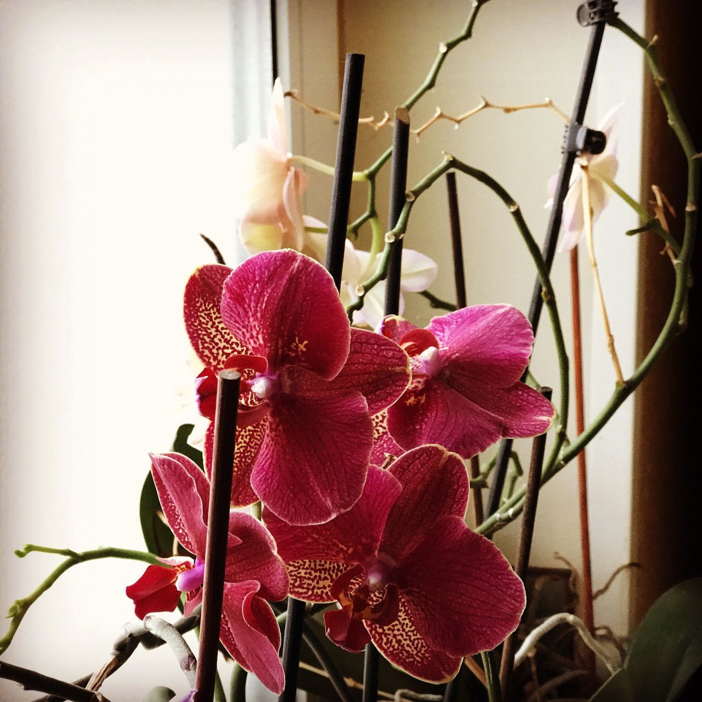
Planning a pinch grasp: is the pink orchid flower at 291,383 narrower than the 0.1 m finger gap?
yep
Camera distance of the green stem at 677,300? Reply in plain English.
The image puts the green stem at 677,300 at a depth of 0.479 m.
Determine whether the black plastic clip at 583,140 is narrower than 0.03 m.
yep
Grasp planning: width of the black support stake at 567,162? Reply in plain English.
The true width of the black support stake at 567,162 is 0.004 m.
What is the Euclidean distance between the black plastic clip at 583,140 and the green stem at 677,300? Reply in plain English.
Taking depth into account, the black plastic clip at 583,140 and the green stem at 677,300 are 0.097 m apart.
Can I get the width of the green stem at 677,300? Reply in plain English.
The green stem at 677,300 measures 0.005 m across.
